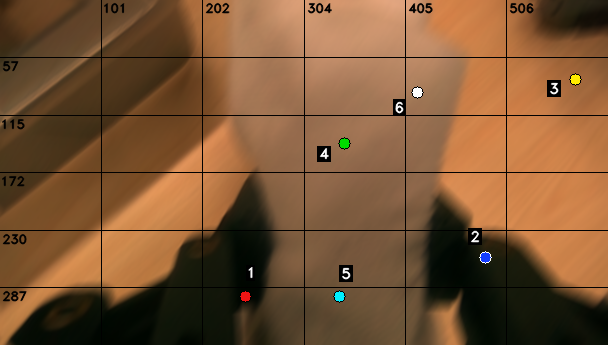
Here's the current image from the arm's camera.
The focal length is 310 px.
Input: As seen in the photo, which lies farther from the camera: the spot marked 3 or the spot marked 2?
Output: the spot marked 3
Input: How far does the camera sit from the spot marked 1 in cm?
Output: 7.8 centimetres
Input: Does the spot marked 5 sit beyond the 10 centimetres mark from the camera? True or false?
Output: false
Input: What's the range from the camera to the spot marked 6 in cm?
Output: 6.8 centimetres
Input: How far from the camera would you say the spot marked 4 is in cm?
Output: 6.8 centimetres
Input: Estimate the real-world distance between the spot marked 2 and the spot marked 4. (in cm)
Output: 3.8 centimetres
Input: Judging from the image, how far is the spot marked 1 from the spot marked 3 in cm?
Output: 22.1 centimetres
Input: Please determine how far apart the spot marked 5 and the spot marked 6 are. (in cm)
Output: 4.8 centimetres
